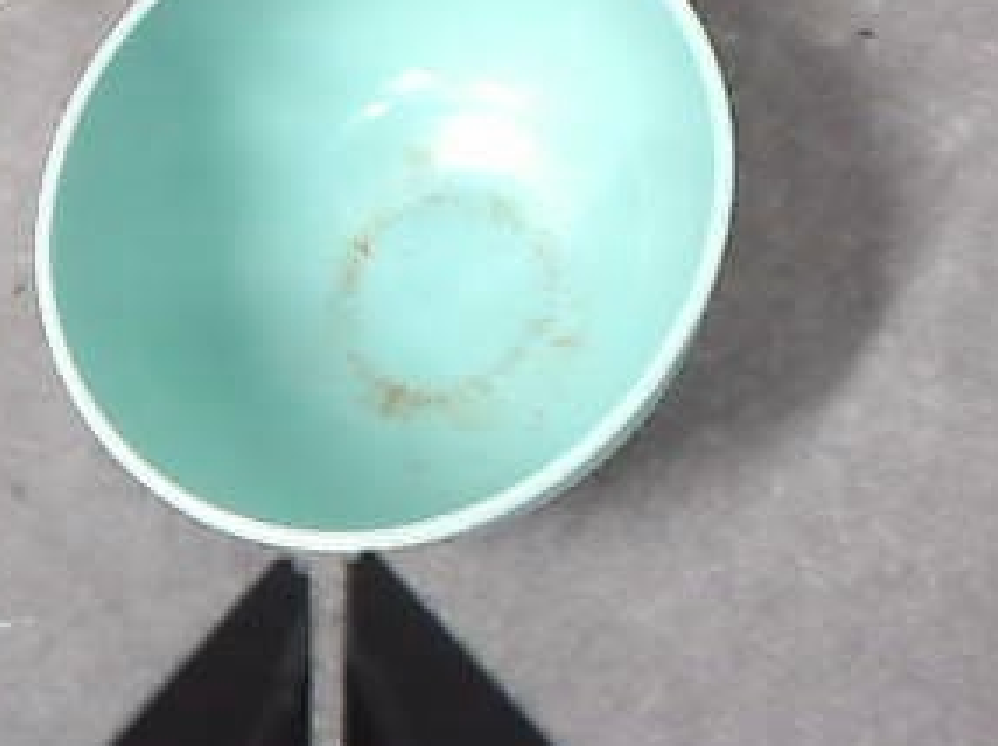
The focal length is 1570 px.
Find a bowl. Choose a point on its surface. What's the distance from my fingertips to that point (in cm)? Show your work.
Where the fingertips would meet: at (331, 609), depth ≈ 12.3 cm
Bowl: at (386, 208), depth ≈ 31.8 cm
Ahead = object depth − fingertip depth = 31.8 − 12.3 = 19.5 cm
Right of the fingertips ≈ 1.3 cm
Down from the fingertips ≈ -3.4 cm
Total distance = √(ahead² + right² + down²) = √(19.5² + 1.3² + (-3.4)²) = 19.8 cm
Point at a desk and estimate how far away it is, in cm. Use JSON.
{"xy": [992, 586], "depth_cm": 25.8}
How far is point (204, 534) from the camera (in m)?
0.308
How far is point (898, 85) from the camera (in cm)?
29.2
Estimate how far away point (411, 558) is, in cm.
29.2
